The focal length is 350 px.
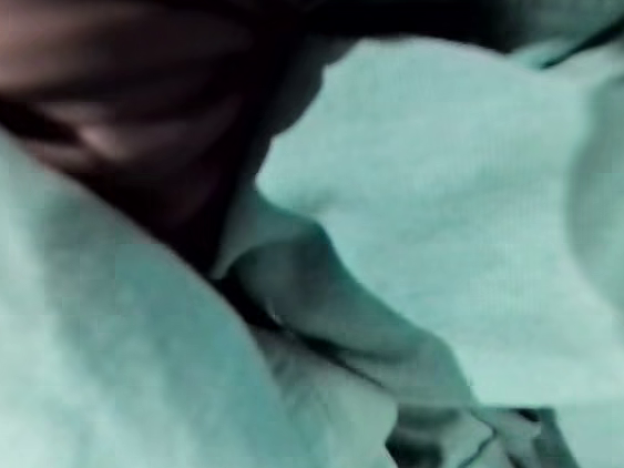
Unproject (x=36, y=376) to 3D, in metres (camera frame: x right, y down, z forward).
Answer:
(-0.041, 0.021, 0.052)

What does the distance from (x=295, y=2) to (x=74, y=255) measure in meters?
0.056

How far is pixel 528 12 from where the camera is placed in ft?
0.221

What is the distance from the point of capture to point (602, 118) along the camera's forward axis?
0.061 metres

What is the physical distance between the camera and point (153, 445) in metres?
0.054

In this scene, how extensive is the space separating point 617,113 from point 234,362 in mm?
81

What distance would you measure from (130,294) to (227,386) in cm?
2.3

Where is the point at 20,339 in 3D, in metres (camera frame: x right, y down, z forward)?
(-0.043, 0.016, 0.052)

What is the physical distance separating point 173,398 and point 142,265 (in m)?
0.023

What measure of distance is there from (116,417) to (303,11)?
0.076 metres

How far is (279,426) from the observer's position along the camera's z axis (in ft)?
0.208

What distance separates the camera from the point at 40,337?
0.053 metres

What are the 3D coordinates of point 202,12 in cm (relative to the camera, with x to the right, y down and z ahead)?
(-1.7, -3.4, 5.5)

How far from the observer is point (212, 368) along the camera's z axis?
6.1cm

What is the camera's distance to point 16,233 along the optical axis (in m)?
0.053

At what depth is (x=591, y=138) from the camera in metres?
0.061

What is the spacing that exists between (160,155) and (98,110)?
0.011m

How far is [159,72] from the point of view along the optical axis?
56 mm
